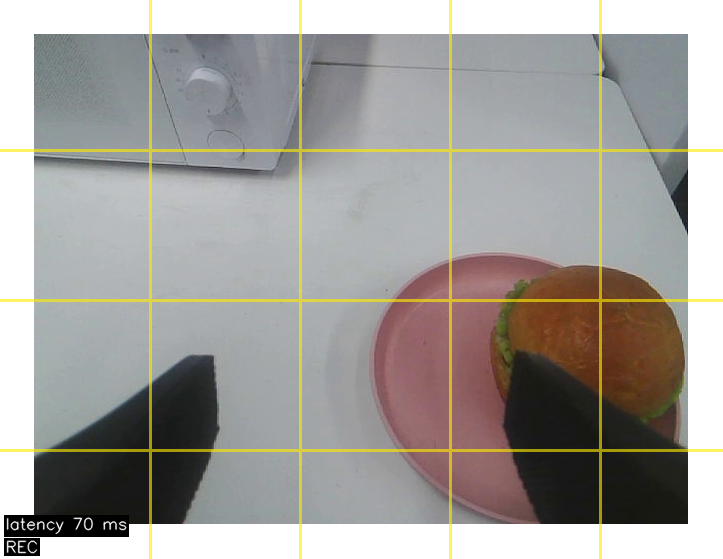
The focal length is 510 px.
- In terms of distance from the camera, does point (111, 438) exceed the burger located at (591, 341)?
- no
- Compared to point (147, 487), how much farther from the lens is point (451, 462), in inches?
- approximately 10.0 inches
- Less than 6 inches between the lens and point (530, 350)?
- no
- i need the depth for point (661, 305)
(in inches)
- approximately 11.7 inches
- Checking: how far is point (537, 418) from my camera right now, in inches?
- approximately 4.1 inches
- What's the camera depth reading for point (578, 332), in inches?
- approximately 11.6 inches
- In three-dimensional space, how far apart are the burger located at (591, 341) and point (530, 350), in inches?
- approximately 1.5 inches
